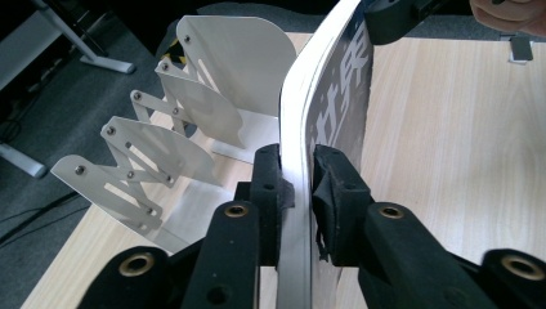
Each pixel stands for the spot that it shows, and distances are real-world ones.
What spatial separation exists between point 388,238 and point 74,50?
259.8cm

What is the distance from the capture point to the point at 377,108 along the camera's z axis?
1.297ft

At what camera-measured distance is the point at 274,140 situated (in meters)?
0.407

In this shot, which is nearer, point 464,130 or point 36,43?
point 464,130

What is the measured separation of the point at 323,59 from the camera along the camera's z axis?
0.114m

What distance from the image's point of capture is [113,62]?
1.740 m

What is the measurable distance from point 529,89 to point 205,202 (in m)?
0.449

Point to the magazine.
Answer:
[335, 104]

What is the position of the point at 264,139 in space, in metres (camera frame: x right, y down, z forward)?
(-0.012, -0.022, 0.413)

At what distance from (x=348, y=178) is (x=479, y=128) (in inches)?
13.98

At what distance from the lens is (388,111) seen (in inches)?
15.35

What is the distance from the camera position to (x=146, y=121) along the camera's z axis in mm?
329

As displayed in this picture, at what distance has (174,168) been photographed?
371 mm

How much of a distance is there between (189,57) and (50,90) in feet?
6.693

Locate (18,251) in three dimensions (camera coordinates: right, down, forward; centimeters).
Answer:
(-112.7, 43.0, 123.0)

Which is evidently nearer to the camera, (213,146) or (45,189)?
(213,146)

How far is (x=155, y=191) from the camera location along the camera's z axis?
0.419 m

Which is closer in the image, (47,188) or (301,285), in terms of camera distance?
(301,285)
